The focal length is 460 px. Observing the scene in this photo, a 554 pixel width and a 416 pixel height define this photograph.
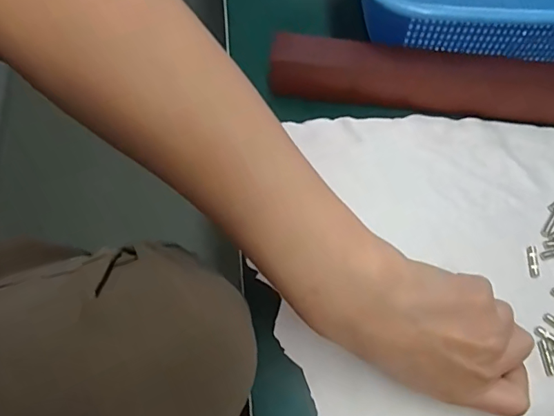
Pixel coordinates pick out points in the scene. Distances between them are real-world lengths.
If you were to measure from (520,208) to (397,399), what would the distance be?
0.502ft

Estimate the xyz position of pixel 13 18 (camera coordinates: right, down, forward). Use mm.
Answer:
(-89, -66, 178)

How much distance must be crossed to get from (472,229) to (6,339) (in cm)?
26.3

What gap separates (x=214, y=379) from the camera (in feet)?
0.721

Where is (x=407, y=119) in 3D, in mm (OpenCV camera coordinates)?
(99, -67, 333)

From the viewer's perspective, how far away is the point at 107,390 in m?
0.216

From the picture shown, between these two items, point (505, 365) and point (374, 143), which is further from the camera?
point (374, 143)

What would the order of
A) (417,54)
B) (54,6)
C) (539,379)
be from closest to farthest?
(54,6) < (539,379) < (417,54)

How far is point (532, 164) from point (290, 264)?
0.220 meters

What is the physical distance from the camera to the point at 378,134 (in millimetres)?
327

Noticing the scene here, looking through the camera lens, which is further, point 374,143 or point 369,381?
point 374,143

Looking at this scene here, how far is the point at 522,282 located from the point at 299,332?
0.146 m

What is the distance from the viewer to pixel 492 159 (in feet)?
1.018

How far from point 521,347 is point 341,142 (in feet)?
0.579

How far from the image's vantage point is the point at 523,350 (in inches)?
9.26

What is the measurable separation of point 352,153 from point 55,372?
21.1 centimetres

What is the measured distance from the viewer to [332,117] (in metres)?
0.338

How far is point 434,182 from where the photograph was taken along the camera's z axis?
31.1 centimetres

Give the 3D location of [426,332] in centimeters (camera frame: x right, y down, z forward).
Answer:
(6.9, 5.7, 20.2)

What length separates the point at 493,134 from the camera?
318 millimetres

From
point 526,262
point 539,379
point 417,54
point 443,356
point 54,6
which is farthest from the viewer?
point 417,54

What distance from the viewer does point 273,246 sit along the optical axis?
186 millimetres
